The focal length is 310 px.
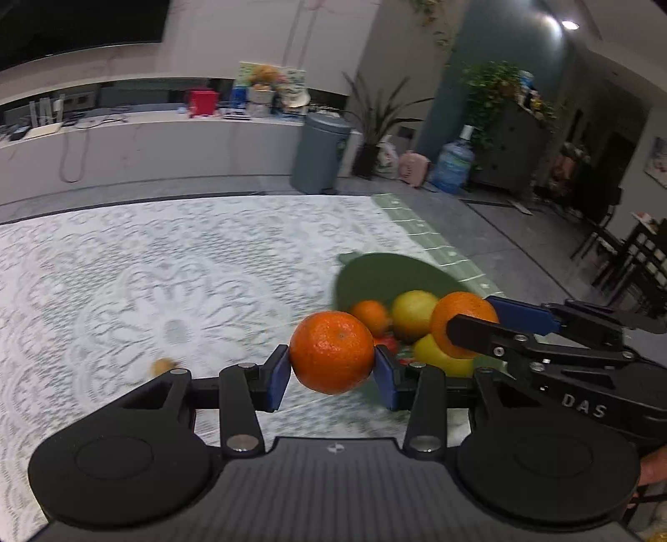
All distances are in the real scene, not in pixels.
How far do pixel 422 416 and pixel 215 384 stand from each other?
0.067 meters

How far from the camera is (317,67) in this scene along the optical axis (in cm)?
156.1

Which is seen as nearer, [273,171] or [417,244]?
[417,244]

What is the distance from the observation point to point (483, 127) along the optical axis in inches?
87.35

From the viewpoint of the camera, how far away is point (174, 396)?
0.245 ft

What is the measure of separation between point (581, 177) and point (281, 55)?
15.803ft

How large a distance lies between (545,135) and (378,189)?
2379mm

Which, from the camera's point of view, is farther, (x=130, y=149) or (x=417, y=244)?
(x=130, y=149)

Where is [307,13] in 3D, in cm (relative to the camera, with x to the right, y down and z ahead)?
(-15.7, -150.5, 128.3)

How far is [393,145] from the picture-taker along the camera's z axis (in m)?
2.221

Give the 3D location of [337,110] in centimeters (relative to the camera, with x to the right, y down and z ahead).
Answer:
(1.3, -108.9, 180.1)

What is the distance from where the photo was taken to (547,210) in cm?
349.1

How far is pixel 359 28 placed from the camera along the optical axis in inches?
57.55

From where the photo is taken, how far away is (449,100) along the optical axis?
83.62 inches

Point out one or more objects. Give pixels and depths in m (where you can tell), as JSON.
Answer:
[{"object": "small brownish fruit", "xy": [163, 367]}, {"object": "green bowl", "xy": [375, 277], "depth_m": 0.366}, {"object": "lemon", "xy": [415, 308], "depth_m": 0.347}]

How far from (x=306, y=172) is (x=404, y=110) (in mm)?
1060

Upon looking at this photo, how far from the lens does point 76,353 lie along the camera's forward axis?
0.231 m

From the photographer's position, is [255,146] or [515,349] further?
[255,146]
